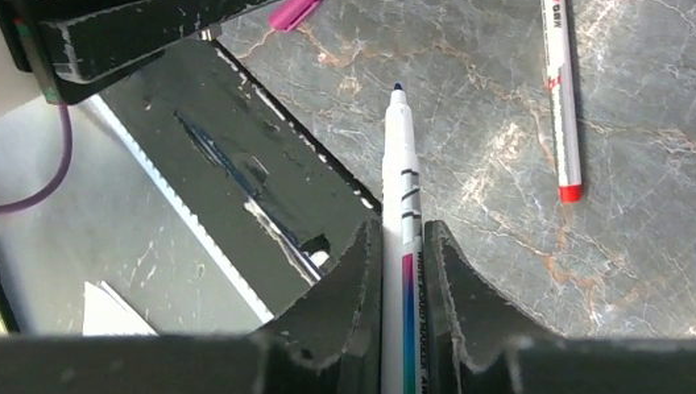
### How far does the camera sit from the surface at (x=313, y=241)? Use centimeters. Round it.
36 centimeters

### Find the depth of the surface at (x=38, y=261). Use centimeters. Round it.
62 centimeters

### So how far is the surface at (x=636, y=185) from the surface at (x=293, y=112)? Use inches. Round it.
8 inches

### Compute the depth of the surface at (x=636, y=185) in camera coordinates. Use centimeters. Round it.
23 centimeters

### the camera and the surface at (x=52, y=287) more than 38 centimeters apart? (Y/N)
Y

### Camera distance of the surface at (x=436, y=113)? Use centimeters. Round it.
29 centimeters

